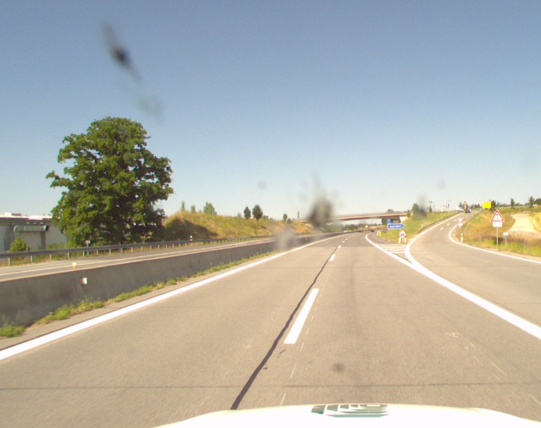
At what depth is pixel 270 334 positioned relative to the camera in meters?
6.85

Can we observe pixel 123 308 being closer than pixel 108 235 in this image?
Yes

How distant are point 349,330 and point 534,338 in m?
2.63

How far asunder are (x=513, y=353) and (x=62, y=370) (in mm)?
5210

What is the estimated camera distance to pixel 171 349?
6299 millimetres

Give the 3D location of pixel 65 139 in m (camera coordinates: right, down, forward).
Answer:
(-25.05, -9.16, 63.63)

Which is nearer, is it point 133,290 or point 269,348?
point 269,348

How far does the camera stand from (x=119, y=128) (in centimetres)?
6409

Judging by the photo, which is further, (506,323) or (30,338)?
(30,338)

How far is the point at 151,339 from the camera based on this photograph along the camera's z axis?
7014 millimetres

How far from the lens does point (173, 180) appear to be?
71.5 m

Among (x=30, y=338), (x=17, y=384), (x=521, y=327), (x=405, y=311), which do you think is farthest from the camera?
(x=405, y=311)

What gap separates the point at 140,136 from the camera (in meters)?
72.1

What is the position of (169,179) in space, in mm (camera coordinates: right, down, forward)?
(-13956, -4910, 70788)

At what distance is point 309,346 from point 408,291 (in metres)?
5.79

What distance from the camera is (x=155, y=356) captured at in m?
5.99

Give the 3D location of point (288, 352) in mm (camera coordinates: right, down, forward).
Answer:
(263, 1708, 5797)

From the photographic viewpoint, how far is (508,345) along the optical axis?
561cm

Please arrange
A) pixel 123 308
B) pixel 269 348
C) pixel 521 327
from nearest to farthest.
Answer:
pixel 269 348
pixel 521 327
pixel 123 308

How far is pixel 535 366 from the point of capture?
471 cm

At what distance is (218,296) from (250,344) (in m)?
5.00

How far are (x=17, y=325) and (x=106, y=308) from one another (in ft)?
7.14

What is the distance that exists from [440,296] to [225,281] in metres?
7.00
